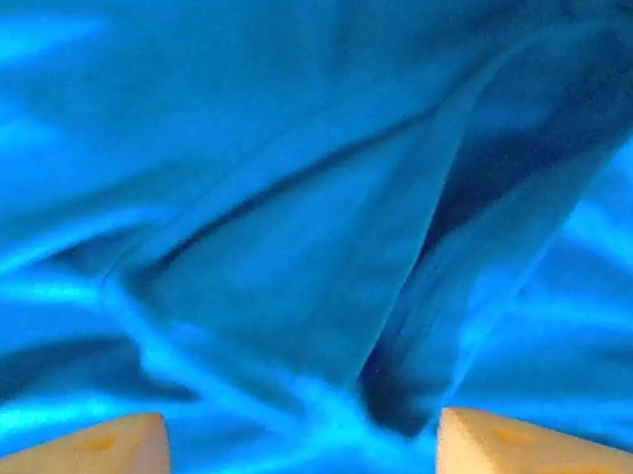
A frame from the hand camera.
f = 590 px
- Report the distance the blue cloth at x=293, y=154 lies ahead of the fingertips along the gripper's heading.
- about 0.093 m
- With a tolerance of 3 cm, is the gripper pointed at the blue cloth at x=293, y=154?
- yes
